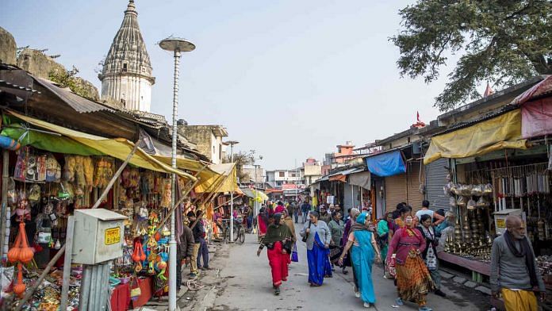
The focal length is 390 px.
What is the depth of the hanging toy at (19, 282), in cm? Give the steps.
Edges: (22, 264), (16, 295)
Real span ≈ 32.7 cm
Span in pixels = √((22 − 16)² + (295 − 264)²) = 32 px
Depth = focal length × real span ÷ span in pixels = 390 × 32.7 ÷ 32 = 398.5 cm
